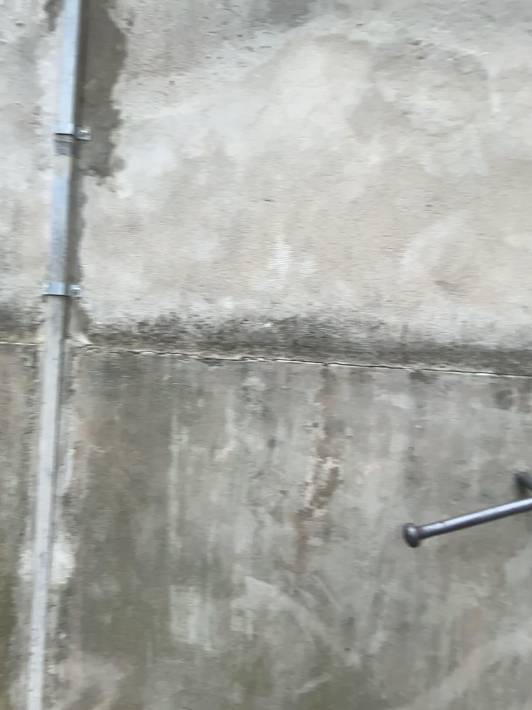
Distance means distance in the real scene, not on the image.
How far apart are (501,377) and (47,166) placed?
4.07ft

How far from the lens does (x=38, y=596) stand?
1478 mm

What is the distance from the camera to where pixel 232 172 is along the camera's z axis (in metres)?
1.48

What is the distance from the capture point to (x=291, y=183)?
148 cm

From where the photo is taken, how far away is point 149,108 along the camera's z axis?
147 centimetres

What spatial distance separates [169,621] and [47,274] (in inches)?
36.2

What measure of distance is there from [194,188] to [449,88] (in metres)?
0.68

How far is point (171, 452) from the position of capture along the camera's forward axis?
4.80 ft

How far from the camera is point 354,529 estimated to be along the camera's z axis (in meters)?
1.46

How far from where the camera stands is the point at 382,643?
1.46 metres

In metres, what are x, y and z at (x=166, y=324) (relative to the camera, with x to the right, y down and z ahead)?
(-0.25, -0.06, 1.47)

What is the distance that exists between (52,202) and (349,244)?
29.6 inches

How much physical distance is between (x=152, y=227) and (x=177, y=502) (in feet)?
2.26

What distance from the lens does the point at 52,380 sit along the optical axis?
146 centimetres

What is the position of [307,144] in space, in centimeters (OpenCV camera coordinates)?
(11, -51, 147)

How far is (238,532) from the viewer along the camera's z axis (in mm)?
1465

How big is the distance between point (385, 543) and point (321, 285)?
2.16 feet

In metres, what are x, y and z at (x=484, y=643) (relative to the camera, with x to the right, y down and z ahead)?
(0.55, 0.73, 1.46)
